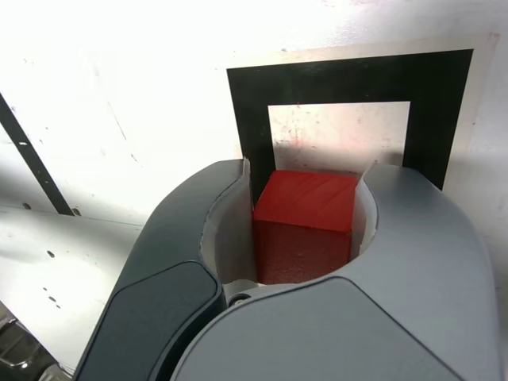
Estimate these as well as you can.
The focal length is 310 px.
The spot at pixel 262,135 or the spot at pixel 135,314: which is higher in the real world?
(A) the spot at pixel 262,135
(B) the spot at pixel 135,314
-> B
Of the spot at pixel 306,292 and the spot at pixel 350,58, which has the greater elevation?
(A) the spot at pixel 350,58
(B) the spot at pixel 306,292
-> B
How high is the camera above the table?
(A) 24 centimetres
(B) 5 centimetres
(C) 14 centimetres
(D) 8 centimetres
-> C
